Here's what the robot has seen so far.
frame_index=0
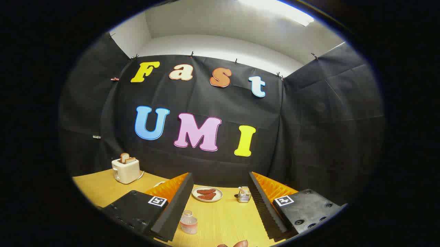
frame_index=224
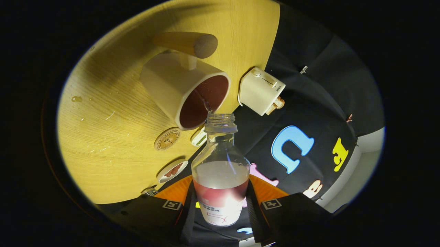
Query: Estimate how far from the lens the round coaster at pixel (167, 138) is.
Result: Estimated at 27.3 cm.
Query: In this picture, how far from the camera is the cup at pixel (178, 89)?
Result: It's 7.6 cm away.
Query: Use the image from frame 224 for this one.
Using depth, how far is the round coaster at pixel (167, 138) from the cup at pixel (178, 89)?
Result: I'd say 23.7 cm.
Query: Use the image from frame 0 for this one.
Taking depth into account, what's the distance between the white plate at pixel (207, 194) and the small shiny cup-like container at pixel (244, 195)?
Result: The distance is about 23.2 cm.
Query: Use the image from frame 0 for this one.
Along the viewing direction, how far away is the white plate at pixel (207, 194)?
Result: The white plate at pixel (207, 194) sits about 59.2 cm away.
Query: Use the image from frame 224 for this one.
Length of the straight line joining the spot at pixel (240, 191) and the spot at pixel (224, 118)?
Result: They're about 8.5 cm apart.
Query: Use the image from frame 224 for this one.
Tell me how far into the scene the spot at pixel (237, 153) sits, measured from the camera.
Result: Maybe 10.6 cm.
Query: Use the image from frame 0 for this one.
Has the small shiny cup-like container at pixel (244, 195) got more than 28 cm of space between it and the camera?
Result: yes
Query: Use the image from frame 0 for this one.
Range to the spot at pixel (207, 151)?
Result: The camera is 84.3 cm from the spot at pixel (207, 151).
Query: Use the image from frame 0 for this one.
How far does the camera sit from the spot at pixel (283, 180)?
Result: It's about 78.9 cm away.
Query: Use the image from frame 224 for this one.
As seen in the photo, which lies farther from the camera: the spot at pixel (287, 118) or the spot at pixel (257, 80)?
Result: It would be the spot at pixel (287, 118).
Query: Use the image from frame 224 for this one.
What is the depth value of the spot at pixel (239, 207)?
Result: It's roughly 10.2 cm from the lens.
